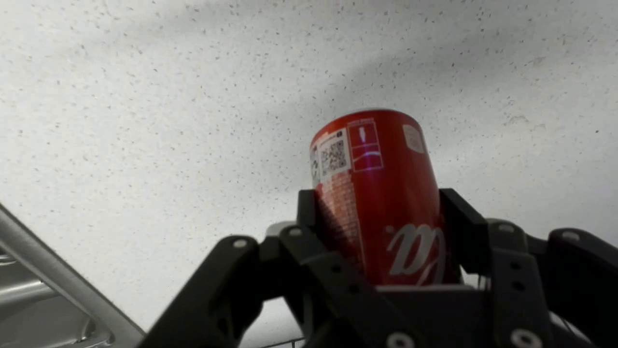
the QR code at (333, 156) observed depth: 15 centimeters.
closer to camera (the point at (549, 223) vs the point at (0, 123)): The point at (0, 123).
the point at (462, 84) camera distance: 33 centimeters.
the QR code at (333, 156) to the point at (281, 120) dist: 18 centimeters.
